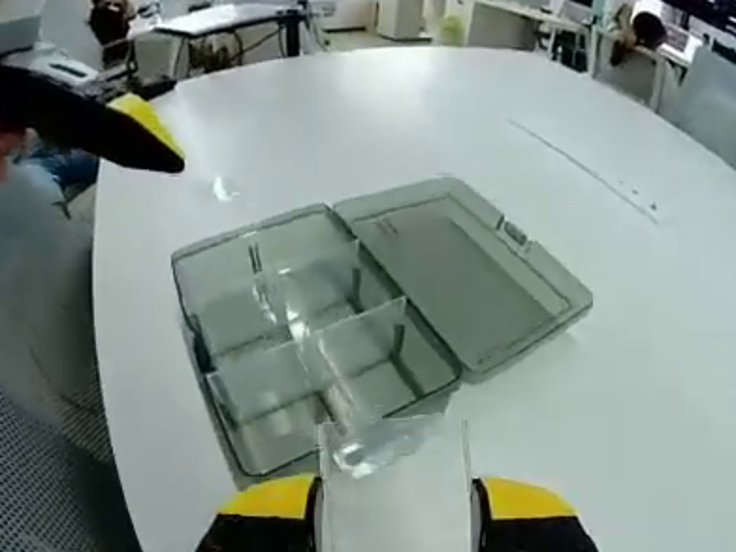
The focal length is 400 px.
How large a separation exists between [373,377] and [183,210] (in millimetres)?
257

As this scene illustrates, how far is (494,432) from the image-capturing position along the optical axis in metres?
0.216

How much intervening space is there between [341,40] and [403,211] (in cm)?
477.2

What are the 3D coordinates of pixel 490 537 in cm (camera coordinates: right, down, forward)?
(2.7, 5.8, 7.2)

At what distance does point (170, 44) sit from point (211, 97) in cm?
172.3

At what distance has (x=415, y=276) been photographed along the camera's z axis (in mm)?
259

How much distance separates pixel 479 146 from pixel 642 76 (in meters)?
1.939

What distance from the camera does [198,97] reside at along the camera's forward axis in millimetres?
609

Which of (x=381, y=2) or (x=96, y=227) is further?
(x=381, y=2)

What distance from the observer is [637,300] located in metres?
0.301

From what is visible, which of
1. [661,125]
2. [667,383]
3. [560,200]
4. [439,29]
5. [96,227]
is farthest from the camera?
[439,29]

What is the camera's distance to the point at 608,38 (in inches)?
66.45

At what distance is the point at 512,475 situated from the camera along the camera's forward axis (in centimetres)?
19.5

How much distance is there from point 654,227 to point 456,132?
0.941 feet

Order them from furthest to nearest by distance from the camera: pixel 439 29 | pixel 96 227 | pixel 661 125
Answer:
pixel 439 29 > pixel 661 125 > pixel 96 227

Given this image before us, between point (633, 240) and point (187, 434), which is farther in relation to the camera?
point (633, 240)

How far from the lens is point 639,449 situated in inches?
7.92

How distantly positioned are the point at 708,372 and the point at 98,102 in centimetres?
45.8

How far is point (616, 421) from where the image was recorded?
0.714 ft

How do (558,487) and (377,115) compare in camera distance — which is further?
(377,115)

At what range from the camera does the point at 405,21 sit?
4162 millimetres

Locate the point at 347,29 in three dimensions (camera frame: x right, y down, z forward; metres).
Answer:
(-0.293, -3.212, 4.470)

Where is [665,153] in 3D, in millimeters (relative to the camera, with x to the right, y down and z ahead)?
(580, -256, 601)
